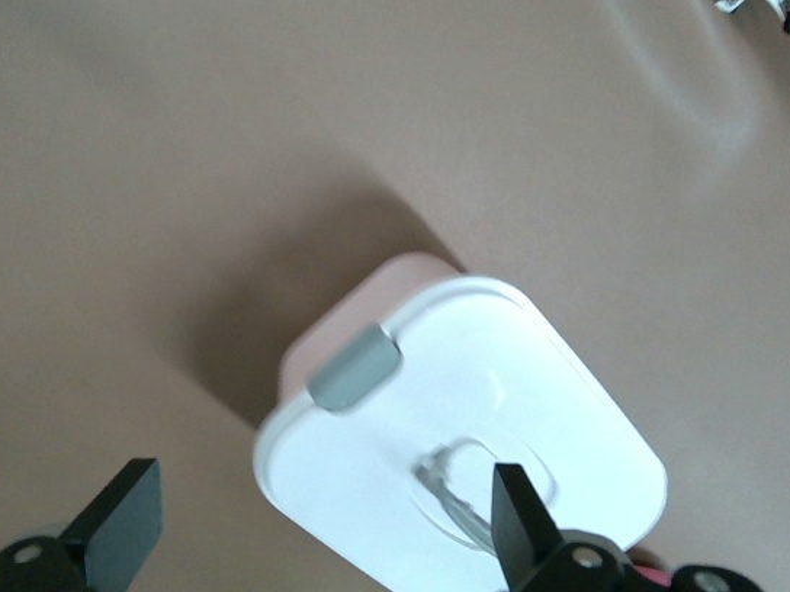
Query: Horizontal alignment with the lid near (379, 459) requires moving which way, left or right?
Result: right
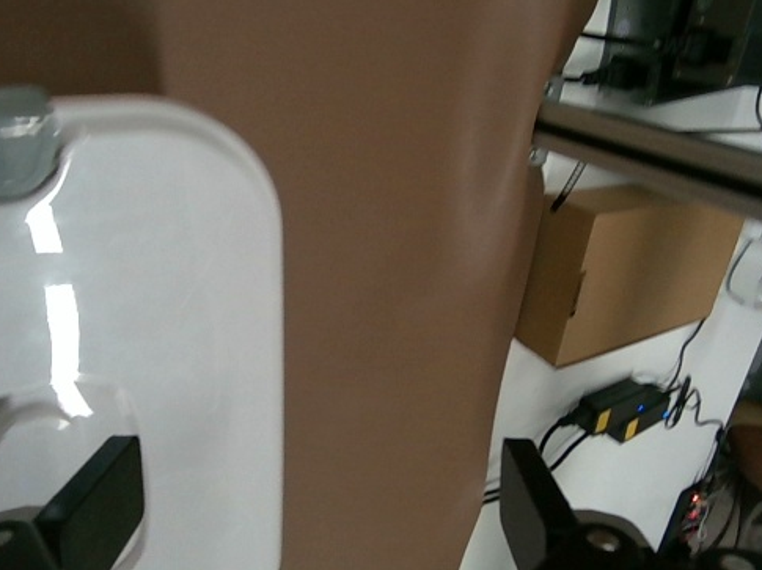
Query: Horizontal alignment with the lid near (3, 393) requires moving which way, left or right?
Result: left
